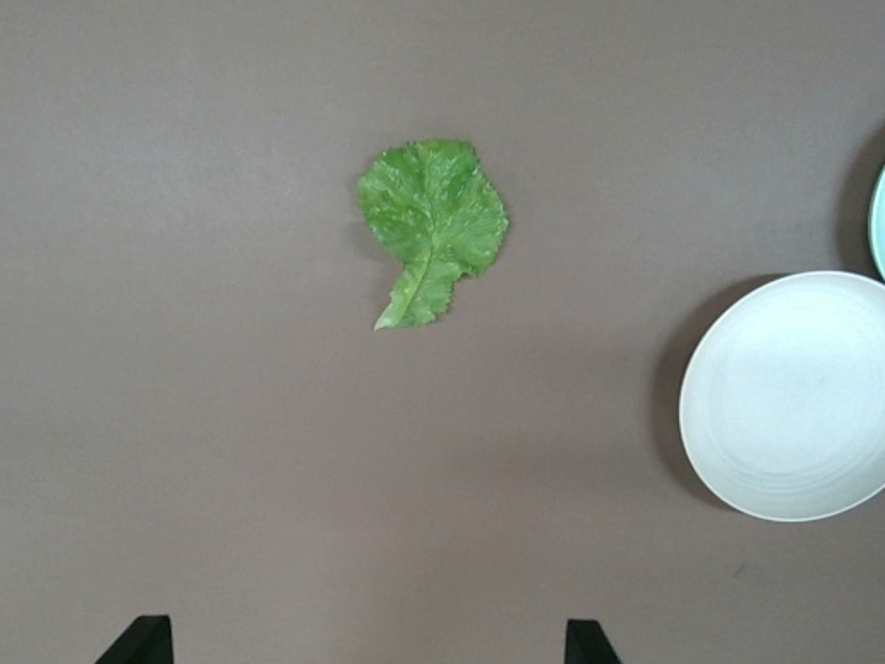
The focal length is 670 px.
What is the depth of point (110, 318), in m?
0.600
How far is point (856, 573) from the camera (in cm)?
64.5
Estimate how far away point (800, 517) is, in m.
0.605
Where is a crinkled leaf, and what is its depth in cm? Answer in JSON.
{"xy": [429, 201], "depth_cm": 56.4}
